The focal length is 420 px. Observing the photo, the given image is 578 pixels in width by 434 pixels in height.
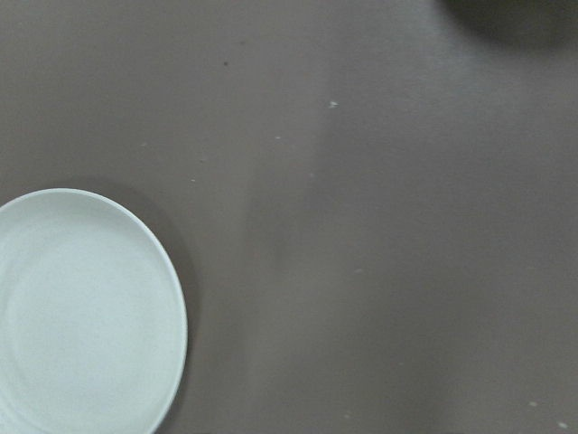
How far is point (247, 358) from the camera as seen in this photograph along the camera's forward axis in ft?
0.952

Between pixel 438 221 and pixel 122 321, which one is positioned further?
pixel 122 321

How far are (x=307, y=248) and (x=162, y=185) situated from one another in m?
0.120

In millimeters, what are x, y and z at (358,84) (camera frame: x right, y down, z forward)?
(48, -92, 293)

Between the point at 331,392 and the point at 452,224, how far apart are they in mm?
137

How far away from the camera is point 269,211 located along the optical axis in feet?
0.974

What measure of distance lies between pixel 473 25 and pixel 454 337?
0.208 metres

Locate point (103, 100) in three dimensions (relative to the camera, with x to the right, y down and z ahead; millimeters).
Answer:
(-148, -91, 330)

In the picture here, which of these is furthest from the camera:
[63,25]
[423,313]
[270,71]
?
[63,25]

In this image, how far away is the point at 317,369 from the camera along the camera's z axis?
280mm

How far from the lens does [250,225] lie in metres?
0.299

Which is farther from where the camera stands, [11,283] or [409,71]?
[11,283]

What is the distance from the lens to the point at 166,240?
31.1 cm

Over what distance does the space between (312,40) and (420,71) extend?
0.262ft

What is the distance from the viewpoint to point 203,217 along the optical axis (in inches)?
12.05

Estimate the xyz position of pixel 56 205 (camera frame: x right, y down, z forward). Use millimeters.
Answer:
(-176, -8, 315)

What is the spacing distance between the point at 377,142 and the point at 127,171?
0.188m

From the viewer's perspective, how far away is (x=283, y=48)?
12.06 inches

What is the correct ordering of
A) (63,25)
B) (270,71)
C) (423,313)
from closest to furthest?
(423,313), (270,71), (63,25)

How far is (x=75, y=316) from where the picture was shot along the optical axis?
0.316m

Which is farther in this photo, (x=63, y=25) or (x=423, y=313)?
(x=63, y=25)

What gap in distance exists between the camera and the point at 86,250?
319 mm

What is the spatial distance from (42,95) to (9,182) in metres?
0.076
